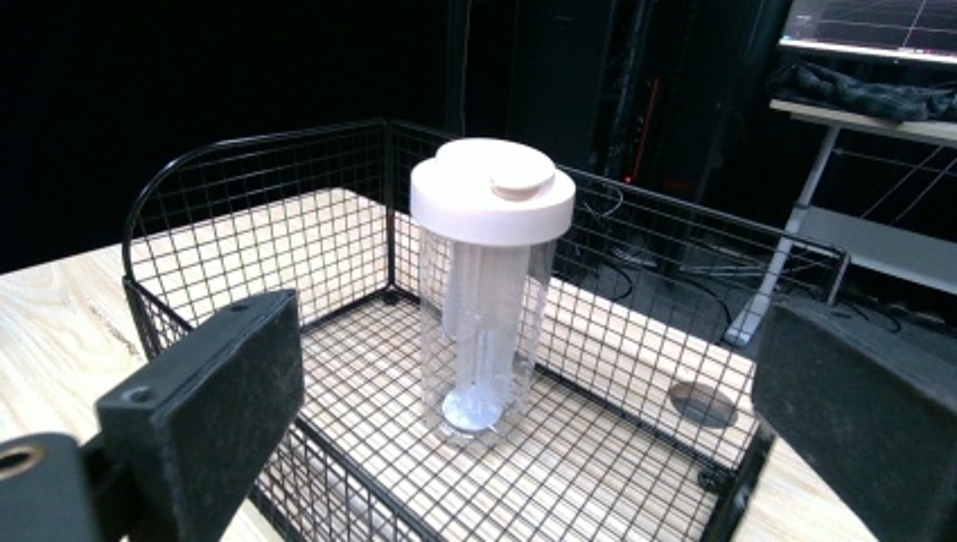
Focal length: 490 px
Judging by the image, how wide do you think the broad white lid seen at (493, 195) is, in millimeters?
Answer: I'd put it at 80 mm.
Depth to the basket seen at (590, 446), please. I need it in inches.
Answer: Estimated at 12.8 in.
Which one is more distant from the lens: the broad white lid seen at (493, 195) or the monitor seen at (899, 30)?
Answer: The monitor sits farther back.
